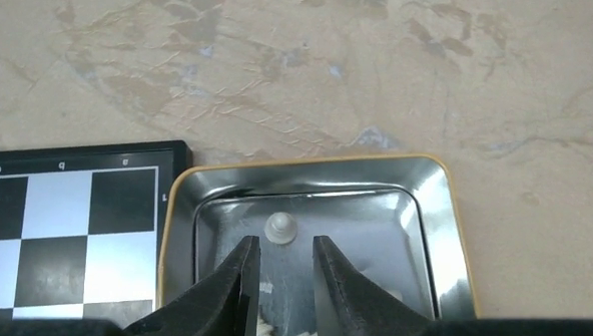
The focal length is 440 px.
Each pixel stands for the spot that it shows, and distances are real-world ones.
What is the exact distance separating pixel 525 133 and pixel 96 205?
22.7cm

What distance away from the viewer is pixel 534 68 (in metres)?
0.256

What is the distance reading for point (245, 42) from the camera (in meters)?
0.260

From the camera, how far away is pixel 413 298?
0.203 metres

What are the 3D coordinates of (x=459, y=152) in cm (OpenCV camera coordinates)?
(8.7, -0.8, 23.6)

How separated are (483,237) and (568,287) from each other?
1.84 inches

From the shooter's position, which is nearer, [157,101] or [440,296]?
[440,296]

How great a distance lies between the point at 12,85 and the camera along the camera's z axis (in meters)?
0.248

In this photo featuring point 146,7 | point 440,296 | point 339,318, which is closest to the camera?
point 339,318

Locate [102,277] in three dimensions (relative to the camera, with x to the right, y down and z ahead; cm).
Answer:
(-8.9, 5.0, 19.4)

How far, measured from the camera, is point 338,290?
9.3 centimetres

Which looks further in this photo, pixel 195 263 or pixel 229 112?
pixel 229 112

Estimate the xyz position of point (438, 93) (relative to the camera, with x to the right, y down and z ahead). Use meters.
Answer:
(0.079, -0.041, 0.249)

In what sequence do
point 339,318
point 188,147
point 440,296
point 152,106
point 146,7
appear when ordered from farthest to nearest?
point 146,7 → point 152,106 → point 188,147 → point 440,296 → point 339,318

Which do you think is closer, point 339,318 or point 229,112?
point 339,318

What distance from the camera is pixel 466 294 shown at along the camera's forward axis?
0.168 m

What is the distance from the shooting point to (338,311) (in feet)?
0.273

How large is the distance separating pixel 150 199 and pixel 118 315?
55 millimetres

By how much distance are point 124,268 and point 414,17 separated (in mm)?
214

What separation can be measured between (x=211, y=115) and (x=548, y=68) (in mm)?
194

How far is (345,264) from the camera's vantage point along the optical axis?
0.111 m

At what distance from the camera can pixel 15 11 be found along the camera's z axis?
26.6cm

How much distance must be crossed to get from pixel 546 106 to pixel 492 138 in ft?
0.127
